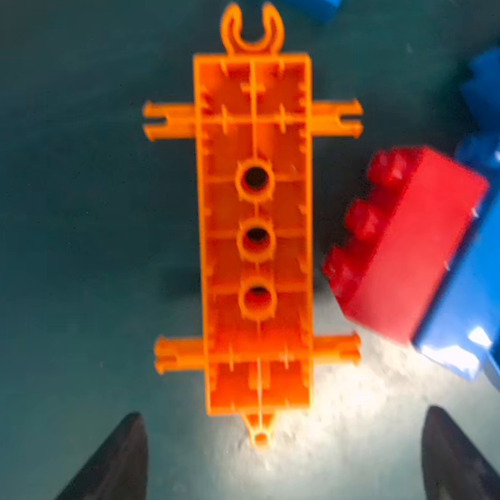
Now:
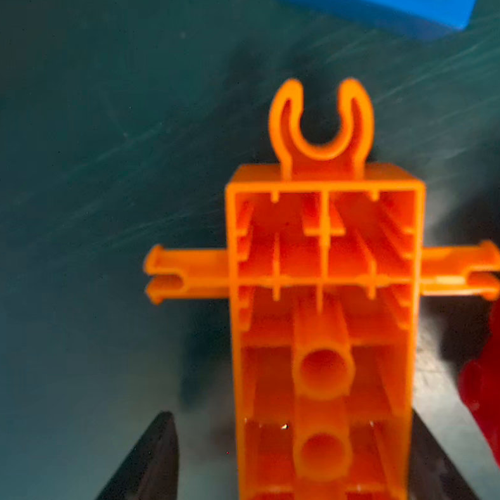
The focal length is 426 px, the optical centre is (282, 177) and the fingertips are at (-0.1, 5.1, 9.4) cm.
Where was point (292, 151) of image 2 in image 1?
[234, 45]
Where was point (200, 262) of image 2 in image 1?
[178, 110]
